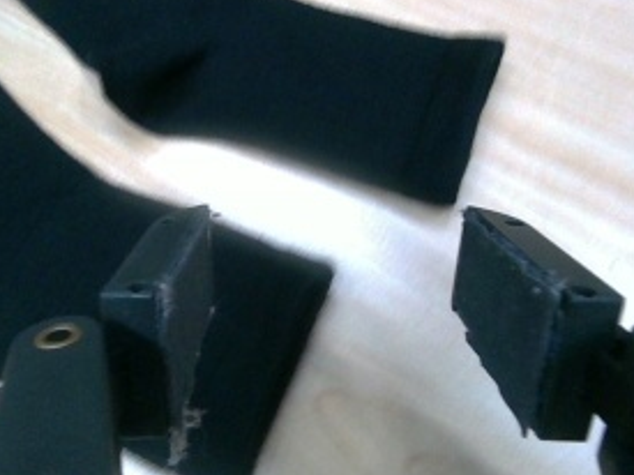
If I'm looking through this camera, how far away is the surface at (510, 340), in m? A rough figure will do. I'd say 0.08 m.
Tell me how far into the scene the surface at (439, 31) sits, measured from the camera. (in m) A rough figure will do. Roughly 0.20 m.
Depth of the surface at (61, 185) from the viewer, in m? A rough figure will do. The camera is 0.17 m from the surface at (61, 185).
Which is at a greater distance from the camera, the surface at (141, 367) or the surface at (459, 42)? the surface at (459, 42)
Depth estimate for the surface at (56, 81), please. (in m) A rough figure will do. Maybe 0.20 m.
